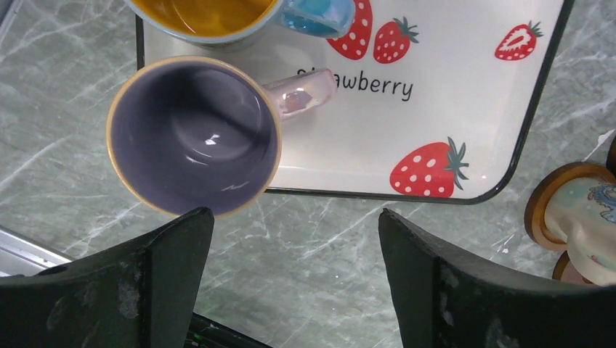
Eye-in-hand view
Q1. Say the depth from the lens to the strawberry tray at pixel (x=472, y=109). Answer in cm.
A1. 30.3

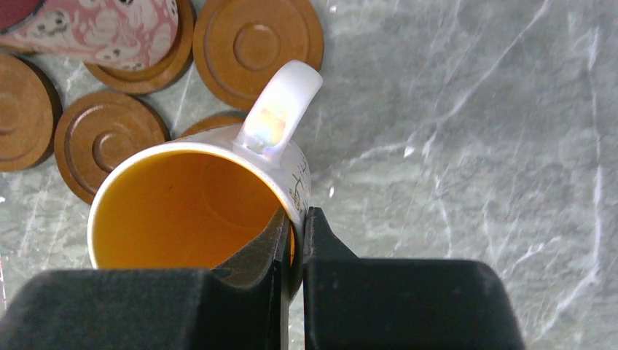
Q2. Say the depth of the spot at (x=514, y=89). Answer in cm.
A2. 25.6

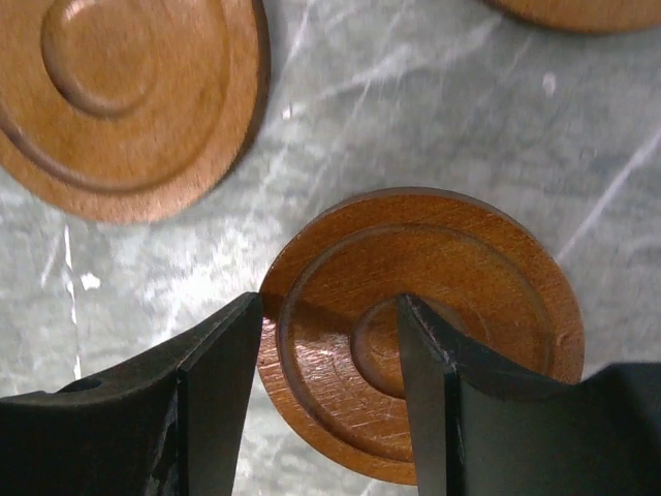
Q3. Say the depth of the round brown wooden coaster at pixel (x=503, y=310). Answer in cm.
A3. 14.1

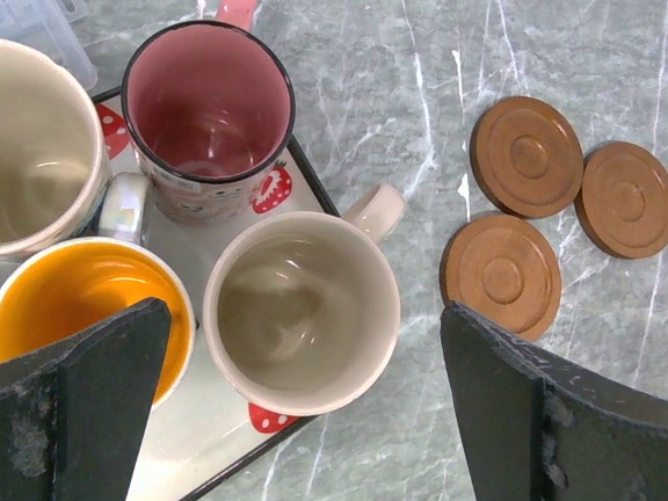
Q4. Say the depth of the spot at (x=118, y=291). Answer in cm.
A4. 32.5

